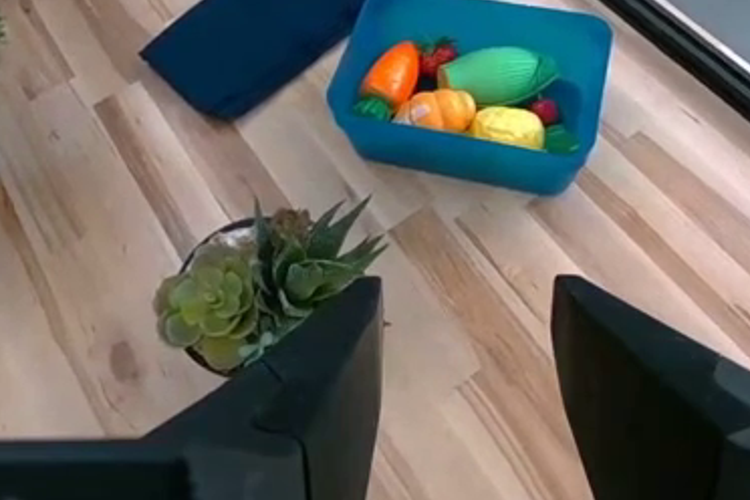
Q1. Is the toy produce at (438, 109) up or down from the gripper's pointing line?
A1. You'd move down.

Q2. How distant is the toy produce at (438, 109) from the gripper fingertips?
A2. About 14.3 inches straight-line.

